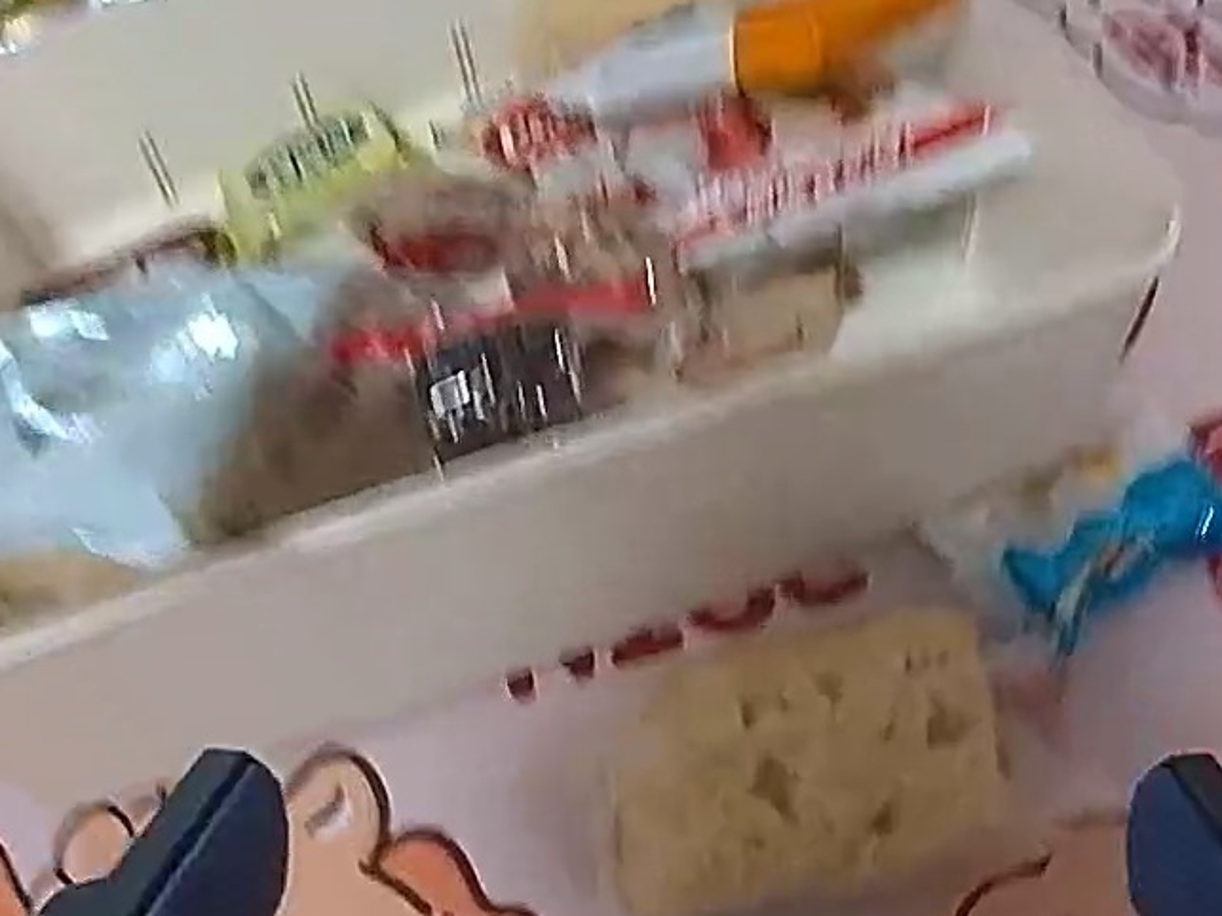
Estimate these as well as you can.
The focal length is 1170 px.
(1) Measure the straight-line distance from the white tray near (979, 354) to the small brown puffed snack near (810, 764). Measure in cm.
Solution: about 9.0 centimeters
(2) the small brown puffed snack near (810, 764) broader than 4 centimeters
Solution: yep
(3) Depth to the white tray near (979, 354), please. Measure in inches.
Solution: about 9.1 inches
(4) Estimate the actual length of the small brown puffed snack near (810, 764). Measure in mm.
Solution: about 82 millimeters
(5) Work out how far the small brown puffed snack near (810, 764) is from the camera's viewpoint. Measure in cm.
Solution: about 23.2 centimeters
